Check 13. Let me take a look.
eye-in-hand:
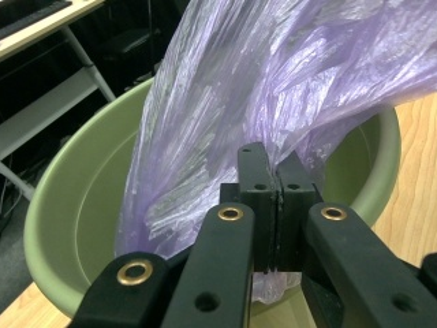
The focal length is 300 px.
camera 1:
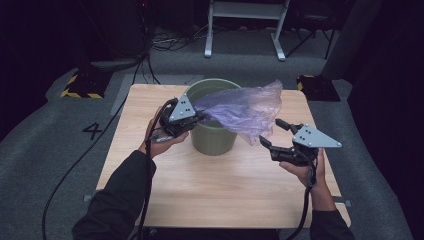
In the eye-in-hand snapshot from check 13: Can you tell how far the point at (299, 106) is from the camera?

I'd say 0.118 m.

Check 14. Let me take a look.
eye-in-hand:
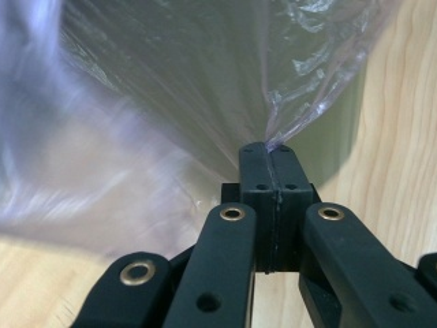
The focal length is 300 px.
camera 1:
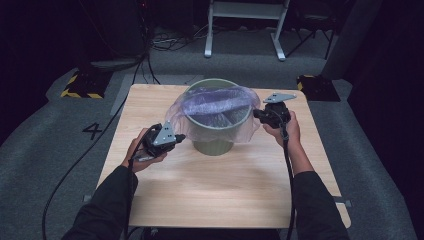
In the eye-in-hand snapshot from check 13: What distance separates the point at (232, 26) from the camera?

Approximately 0.147 m.

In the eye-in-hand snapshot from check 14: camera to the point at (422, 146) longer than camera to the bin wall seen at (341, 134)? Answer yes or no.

no

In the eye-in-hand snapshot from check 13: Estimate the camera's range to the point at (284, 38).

About 0.138 m from the camera.

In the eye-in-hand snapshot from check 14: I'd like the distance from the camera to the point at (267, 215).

Somewhere near 0.085 m.

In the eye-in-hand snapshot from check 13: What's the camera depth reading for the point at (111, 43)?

1.961 m.

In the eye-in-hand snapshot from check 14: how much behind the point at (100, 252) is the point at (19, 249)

by 0.045 m

